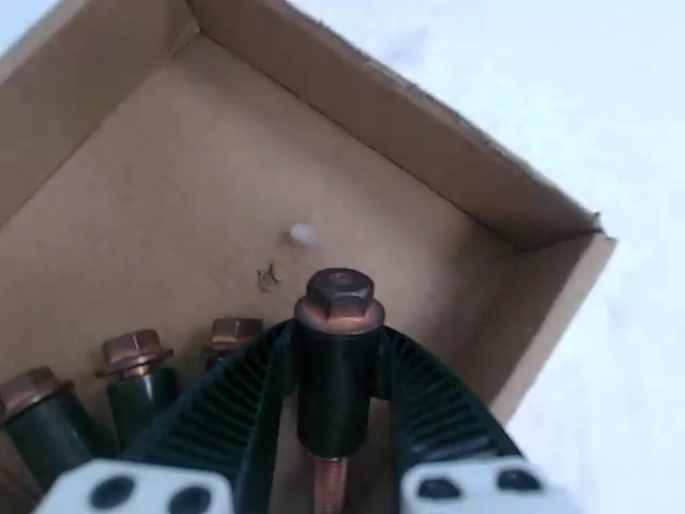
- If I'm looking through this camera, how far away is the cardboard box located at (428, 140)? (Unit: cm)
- 17.1 centimetres.
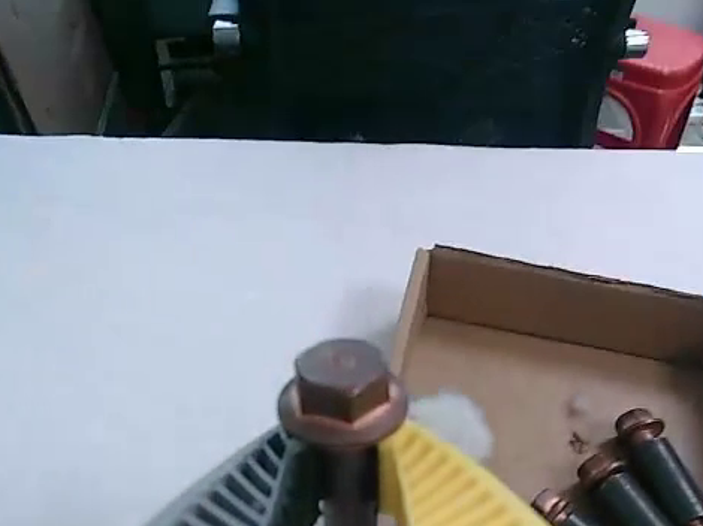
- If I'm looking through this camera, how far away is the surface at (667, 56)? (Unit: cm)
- 138.8 centimetres.
